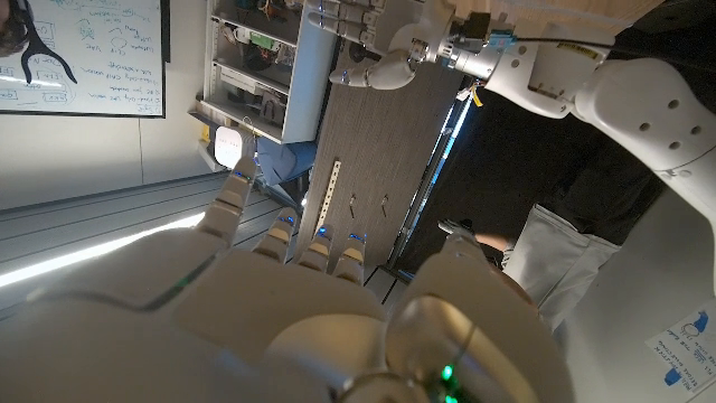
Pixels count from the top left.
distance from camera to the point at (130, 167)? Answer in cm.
197.9
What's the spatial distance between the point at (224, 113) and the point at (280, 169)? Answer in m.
0.647
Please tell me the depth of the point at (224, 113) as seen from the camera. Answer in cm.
202.7
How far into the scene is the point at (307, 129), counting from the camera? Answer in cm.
200.9
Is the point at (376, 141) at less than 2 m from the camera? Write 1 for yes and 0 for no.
1
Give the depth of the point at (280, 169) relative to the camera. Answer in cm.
195.8
